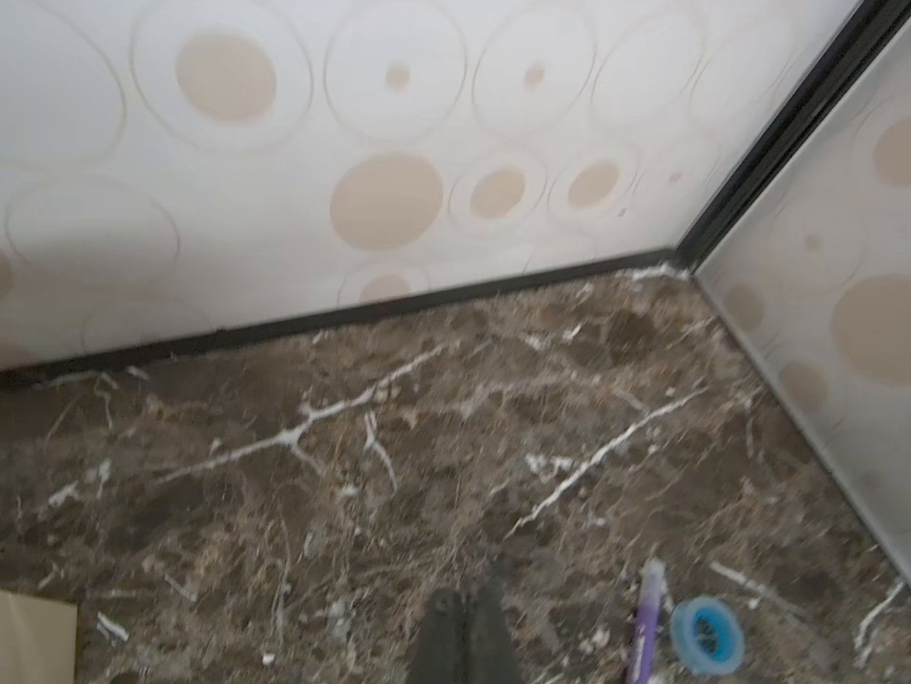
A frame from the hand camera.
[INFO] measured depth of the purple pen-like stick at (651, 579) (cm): 38.8
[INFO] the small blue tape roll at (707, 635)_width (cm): 5.5
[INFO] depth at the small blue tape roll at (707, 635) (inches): 14.7
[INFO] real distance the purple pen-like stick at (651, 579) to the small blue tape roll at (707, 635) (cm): 5.3
